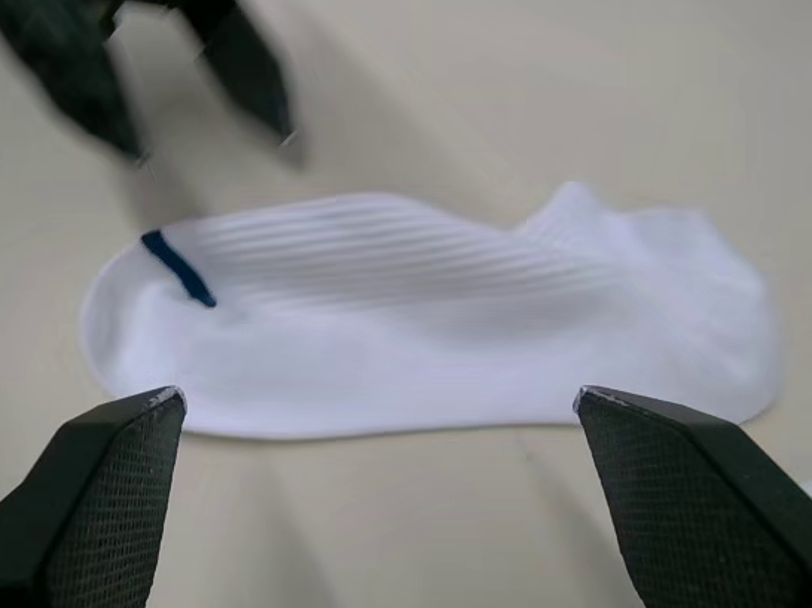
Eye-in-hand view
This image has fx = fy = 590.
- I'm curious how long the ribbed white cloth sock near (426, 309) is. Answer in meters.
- about 0.237 meters
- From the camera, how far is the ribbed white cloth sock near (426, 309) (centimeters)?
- about 19.8 centimeters
